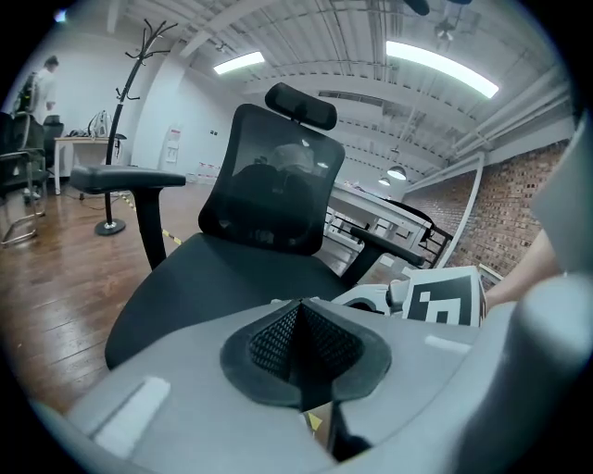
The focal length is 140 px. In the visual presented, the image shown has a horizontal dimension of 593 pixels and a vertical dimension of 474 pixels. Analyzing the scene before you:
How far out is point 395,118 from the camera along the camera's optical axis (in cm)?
208.6

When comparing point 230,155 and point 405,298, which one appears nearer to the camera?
point 405,298

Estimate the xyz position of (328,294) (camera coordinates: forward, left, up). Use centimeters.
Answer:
(33.5, -7.9, -15.9)

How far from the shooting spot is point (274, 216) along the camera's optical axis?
51.6 cm

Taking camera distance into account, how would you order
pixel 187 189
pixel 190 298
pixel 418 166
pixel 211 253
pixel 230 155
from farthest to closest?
1. pixel 418 166
2. pixel 187 189
3. pixel 230 155
4. pixel 211 253
5. pixel 190 298

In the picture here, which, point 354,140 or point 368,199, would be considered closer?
point 368,199

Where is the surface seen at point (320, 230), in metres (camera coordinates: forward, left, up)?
(0.581, -0.095, 0.012)

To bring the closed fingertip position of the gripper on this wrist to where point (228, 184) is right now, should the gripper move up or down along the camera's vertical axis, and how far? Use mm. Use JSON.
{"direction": "up", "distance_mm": 217}

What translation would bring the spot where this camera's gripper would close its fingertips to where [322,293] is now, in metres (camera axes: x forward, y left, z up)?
(0.223, -0.056, -0.102)

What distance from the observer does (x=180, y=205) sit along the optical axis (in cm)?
154.2

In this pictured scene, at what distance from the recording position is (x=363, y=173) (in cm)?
511.9

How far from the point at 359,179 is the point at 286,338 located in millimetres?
6226

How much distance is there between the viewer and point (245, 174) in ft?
1.50

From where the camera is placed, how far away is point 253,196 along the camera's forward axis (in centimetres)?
47.6

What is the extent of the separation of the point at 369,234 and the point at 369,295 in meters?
0.27

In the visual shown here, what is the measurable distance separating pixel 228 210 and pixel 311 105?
0.64 metres

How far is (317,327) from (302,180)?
0.54 m

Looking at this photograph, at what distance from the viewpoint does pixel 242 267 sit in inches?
13.38

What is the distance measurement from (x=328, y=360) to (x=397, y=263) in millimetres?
705

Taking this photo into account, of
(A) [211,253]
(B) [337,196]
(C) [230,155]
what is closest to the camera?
(A) [211,253]

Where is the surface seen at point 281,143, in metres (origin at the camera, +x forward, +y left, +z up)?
(0.509, 0.066, 0.365)

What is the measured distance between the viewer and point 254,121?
1.523ft

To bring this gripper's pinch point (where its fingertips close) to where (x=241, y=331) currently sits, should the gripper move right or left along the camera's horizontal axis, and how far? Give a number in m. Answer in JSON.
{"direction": "left", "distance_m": 0.037}

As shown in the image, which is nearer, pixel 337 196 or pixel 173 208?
pixel 337 196

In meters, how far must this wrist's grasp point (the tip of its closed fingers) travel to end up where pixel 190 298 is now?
0.20

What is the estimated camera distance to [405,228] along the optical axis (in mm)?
561

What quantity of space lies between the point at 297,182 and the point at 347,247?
83.68 inches
